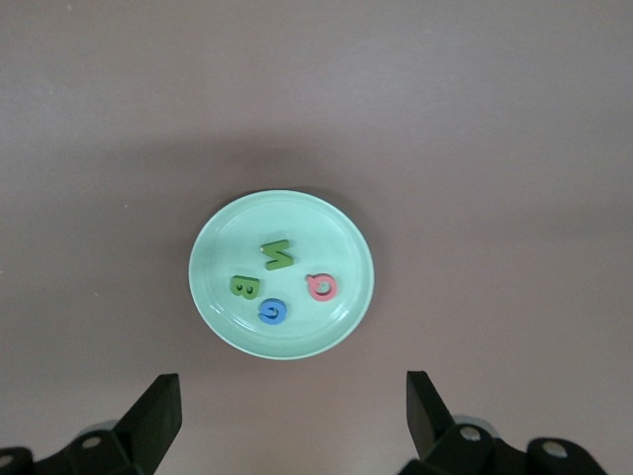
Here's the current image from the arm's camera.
How far back from the lens is point <67, 245>? Use mm.
423

Could you estimate how far point <527, 404> is from the camera? Use mm.
495

Is point <342, 387> farther from the camera than point <494, 25>, or is it the other way around?
point <342, 387>

Compute the depth of point <44, 53> in camera coordinates. Use mm.
366

